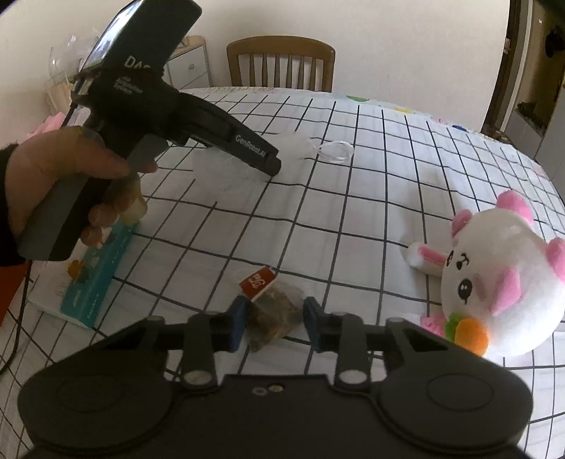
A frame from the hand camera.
Camera distance of the spot at (496, 233), in centimetres? Round it.

The camera is 12cm from the spot at (496, 233).

Camera distance of the spot at (335, 233), in centimetres? Round it.

The camera is 21cm from the spot at (335, 233).

Camera distance of the spot at (287, 342), in centimetres? Round it.

The camera is 16cm from the spot at (287, 342).

Camera distance of the spot at (264, 354), in centimetres? Round it.

The camera is 15cm from the spot at (264, 354).

Camera distance of the spot at (289, 61), in centimetres? Round it.

The camera is 85cm from the spot at (289, 61).

Camera distance of the spot at (290, 93), in centimetres? Round it.

The camera is 40cm from the spot at (290, 93).

please estimate depth for the spot at (485, 182)
Measure in centimetres. Round it.

It's about 25cm away.

Next, the distance between the spot at (290, 93) and the spot at (335, 233). Measure in centimetres. Round it.

Straight line: 31cm.

